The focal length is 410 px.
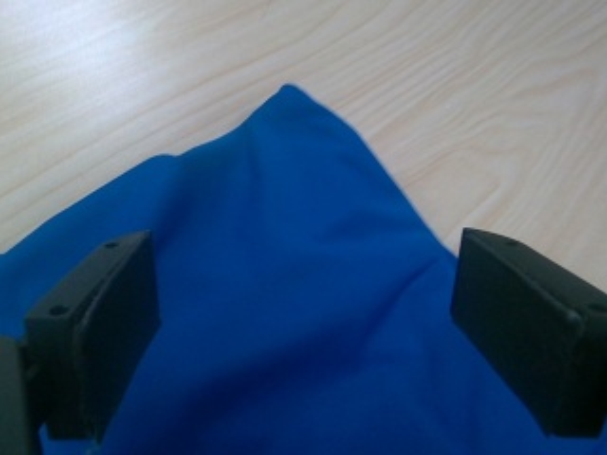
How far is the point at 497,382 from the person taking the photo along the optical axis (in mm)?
149

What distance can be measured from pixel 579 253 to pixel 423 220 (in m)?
0.079

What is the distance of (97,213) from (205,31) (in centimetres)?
14.6

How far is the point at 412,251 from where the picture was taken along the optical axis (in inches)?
6.40

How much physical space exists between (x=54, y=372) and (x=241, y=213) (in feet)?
0.335

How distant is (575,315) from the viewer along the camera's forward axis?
0.225 feet

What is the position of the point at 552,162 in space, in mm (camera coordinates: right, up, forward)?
(129, 34, 226)

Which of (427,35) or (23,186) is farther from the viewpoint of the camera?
(427,35)

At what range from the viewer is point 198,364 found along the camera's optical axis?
12.0cm

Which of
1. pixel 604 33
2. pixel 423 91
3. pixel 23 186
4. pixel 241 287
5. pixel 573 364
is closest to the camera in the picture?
pixel 573 364

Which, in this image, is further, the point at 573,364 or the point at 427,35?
the point at 427,35

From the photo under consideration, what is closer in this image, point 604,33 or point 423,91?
point 423,91

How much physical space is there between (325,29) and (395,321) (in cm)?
18.3

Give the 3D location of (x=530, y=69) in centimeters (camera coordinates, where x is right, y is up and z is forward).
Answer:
(13.7, 9.6, 26.2)

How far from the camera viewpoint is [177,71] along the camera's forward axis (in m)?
0.212

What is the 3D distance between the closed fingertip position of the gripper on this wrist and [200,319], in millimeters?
43

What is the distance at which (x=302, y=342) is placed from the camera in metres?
0.132

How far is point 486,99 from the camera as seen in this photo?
0.241 metres

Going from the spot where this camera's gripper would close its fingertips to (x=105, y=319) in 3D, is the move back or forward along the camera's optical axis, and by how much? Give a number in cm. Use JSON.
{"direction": "back", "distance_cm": 4.4}

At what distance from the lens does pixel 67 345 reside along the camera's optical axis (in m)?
0.060

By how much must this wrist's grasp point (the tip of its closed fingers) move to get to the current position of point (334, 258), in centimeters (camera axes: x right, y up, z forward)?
(1.2, -0.4, 3.5)

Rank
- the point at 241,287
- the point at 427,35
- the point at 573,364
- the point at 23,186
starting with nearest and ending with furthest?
the point at 573,364 → the point at 241,287 → the point at 23,186 → the point at 427,35

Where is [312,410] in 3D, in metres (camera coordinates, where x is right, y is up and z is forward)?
(0.002, -0.058, 0.130)

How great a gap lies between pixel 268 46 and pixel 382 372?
0.184 m

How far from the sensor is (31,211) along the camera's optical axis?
0.160 meters

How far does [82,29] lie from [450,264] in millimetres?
223

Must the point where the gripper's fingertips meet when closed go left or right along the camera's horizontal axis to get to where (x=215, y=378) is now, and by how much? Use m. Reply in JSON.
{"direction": "left", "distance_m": 0.025}
